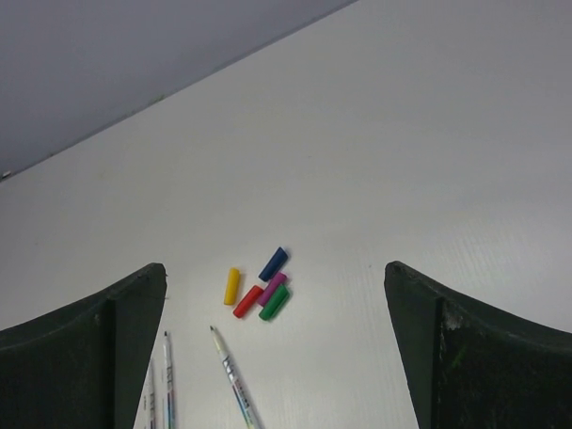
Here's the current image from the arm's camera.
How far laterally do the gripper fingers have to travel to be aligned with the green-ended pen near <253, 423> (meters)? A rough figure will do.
Around 0.02 m left.
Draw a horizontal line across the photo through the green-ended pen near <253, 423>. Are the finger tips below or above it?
The finger tips appear above the green-ended pen near <253, 423> in the photo.
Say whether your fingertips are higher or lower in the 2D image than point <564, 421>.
The fingertips are higher in the 2D image.
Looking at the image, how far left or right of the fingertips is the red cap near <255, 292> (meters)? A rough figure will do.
About 0.02 m left.
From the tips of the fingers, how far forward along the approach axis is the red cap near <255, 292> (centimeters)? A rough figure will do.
The red cap near <255, 292> is 12 cm ahead.
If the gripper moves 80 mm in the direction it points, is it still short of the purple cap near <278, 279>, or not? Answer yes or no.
Yes
